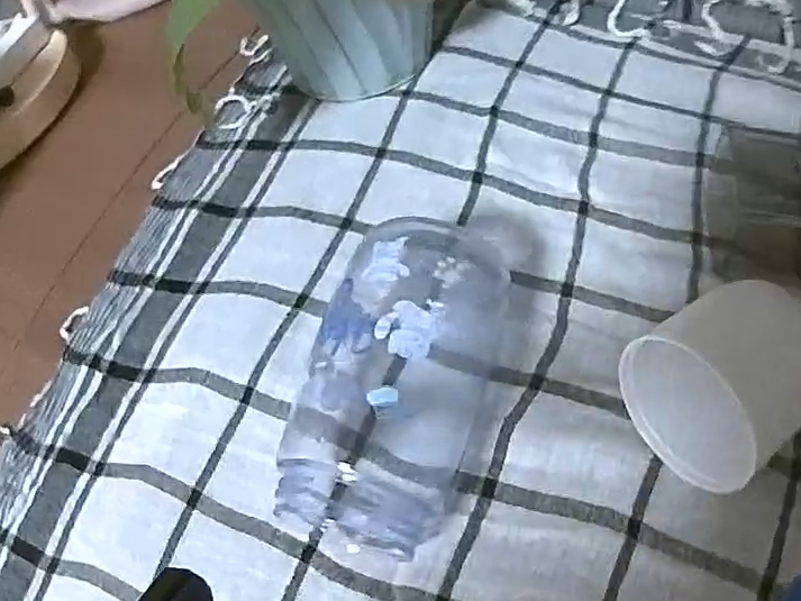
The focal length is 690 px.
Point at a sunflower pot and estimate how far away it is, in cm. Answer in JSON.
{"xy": [352, 33], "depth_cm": 34.7}
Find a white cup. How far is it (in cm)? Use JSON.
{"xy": [733, 372], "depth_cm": 22.4}
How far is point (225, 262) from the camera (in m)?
0.343
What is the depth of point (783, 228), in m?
0.300
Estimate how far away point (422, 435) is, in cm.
24.2
